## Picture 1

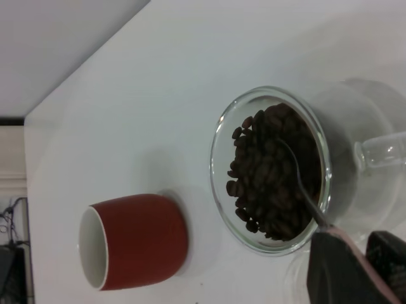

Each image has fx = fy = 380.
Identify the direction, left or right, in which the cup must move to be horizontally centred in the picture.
right

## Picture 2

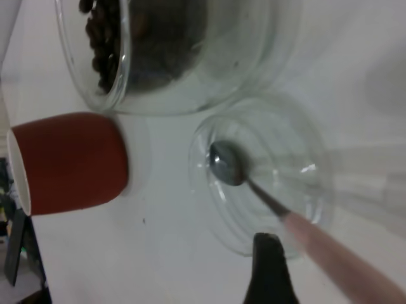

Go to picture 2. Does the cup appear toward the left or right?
left

